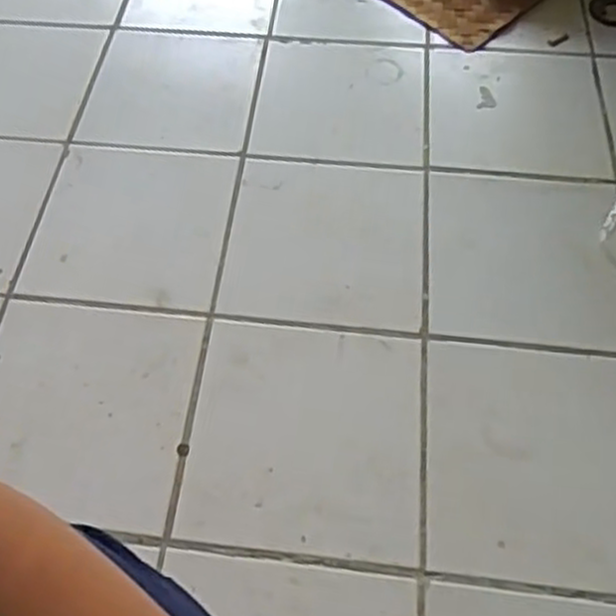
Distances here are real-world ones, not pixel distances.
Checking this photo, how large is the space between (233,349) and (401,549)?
23.6 centimetres

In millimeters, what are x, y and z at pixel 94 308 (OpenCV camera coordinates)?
(-222, -3, 799)

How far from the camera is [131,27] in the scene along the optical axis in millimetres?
1033

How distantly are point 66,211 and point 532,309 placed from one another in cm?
51.5

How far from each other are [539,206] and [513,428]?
26.9 centimetres

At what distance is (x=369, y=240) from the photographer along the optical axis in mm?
833

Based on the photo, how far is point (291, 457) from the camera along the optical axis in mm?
719

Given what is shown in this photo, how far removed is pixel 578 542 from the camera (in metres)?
0.685

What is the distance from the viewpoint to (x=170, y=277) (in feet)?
2.665

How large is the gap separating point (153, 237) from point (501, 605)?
482mm

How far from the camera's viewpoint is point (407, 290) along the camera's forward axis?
80.6cm

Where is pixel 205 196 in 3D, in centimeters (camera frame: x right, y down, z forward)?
(-11.9, -13.1, 87.0)

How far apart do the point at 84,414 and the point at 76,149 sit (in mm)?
340

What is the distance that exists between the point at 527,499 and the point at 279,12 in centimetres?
70.1

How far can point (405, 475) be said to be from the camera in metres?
0.712

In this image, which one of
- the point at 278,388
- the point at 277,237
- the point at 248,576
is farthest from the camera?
the point at 277,237

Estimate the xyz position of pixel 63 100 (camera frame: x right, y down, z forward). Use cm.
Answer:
(-32.0, -27.1, 95.6)

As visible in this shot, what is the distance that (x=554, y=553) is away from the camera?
26.84 inches

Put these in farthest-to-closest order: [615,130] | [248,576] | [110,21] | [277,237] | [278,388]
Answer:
[110,21]
[615,130]
[277,237]
[278,388]
[248,576]

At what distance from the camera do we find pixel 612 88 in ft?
3.171

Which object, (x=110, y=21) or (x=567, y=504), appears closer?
(x=567, y=504)

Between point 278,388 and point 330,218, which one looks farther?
point 330,218

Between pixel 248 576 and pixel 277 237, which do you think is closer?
pixel 248 576
